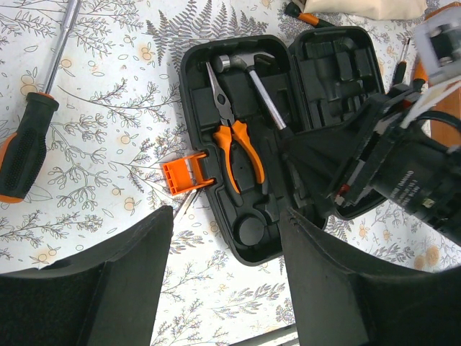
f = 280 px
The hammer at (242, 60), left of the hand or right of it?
Right
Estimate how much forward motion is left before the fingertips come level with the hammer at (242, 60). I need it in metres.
0.22 metres
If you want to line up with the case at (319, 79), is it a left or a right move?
Right
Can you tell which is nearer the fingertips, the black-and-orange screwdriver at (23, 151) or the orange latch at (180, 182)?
The orange latch
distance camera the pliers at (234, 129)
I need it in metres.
0.31 metres
